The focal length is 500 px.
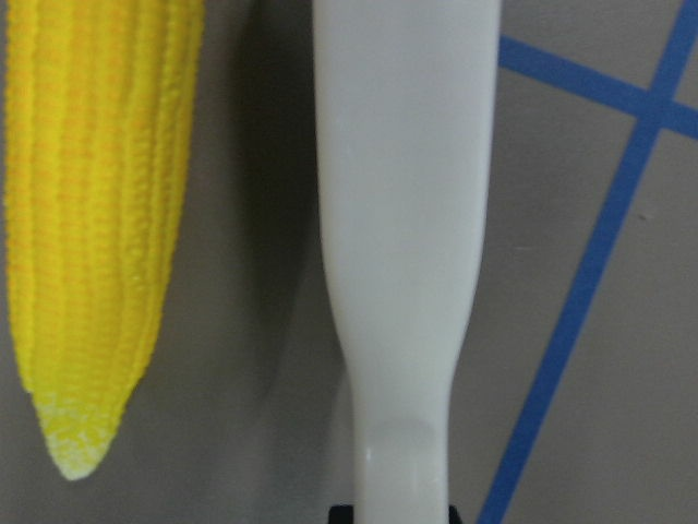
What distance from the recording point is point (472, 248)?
10.6cm

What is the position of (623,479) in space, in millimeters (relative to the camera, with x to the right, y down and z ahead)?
(112, 90, 206)

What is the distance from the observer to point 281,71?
0.557 feet

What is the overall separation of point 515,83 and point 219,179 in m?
0.11

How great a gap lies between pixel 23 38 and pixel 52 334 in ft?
0.26

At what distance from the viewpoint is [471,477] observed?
0.20 metres

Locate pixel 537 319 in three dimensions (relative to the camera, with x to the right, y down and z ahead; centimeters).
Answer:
(7.1, 2.2, 19.1)

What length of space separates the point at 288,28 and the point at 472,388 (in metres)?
0.15

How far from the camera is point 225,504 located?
197 mm

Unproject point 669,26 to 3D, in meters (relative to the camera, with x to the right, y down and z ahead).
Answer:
(0.112, -0.082, 0.175)

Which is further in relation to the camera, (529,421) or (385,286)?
(529,421)

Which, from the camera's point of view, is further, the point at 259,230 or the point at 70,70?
the point at 259,230

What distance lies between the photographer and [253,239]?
179 mm

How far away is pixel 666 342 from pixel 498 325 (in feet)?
0.22

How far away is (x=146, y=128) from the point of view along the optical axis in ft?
0.43

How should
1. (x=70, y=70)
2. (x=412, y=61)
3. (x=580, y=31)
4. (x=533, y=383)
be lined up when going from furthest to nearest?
1. (x=533, y=383)
2. (x=580, y=31)
3. (x=70, y=70)
4. (x=412, y=61)

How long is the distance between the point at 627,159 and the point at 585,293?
0.166 ft

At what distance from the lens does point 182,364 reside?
0.612 feet

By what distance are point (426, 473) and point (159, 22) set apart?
0.410 feet

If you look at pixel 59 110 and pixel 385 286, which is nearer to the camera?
pixel 385 286

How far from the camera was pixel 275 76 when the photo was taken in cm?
17.0

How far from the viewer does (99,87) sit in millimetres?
124

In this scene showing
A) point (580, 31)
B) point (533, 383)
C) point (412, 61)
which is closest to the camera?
point (412, 61)
